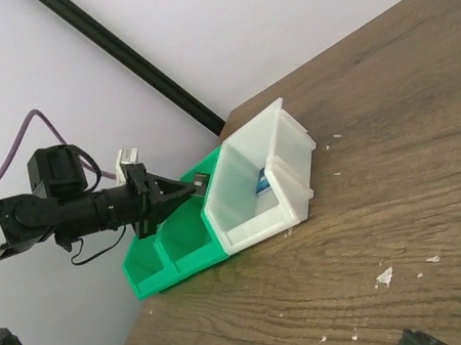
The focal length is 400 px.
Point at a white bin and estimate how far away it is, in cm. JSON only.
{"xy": [273, 142], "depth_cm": 48.1}
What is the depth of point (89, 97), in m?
0.832
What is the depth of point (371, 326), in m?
0.329
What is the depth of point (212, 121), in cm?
95.9
